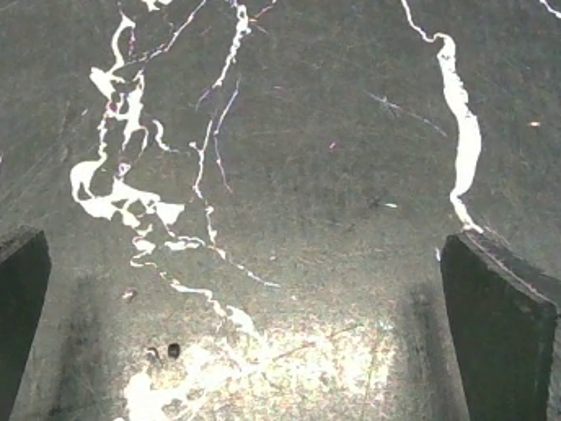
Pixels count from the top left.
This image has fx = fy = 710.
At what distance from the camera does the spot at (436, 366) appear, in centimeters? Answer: about 17.0 centimeters
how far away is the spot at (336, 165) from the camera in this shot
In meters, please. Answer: about 0.187 meters
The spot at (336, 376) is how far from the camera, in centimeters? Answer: about 16.9 centimeters
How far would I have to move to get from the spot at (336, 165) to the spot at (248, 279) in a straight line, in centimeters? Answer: about 3.8 centimeters
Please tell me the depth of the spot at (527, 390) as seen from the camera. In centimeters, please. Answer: about 10.3 centimeters
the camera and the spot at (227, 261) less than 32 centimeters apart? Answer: yes
